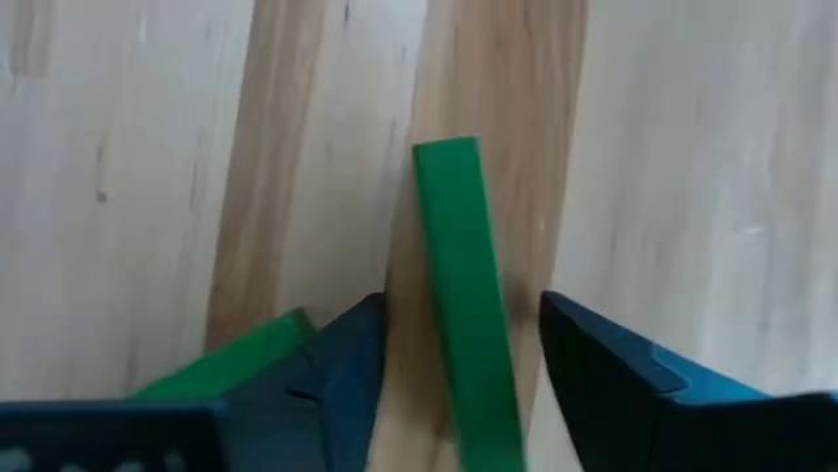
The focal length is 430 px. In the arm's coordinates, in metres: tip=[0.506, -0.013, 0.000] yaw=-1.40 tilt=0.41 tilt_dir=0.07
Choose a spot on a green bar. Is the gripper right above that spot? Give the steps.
Green bar: pixel (457, 262)
Spot straight below the gripper: (468, 310)
Offset right in the picture ≈ -0.005 m
Offset up in the picture ≈ 0.013 m
Picture right, in the arm's axes = (cos(yaw), sin(yaw)) = (cos(-1.40), sin(-1.40)) = (0.170, -0.985)
Picture up, in the arm's axes = (-sin(yaw), cos(yaw)) = (0.985, 0.170)
Move = offset right * picture right + offset up * picture up = -0.005 * (0.170, -0.985) + 0.013 * (0.985, 0.170) = (0.012, 0.007) m
Goal = tip + move = (0.506, -0.013) + (0.012, 0.007) = (0.518, -0.006) m
Distance to move = sqrt(0.012^2 + 0.007^2) = 0.014 m
Lined up (within 0.02 m)? 0.014 < 0.02, so yes
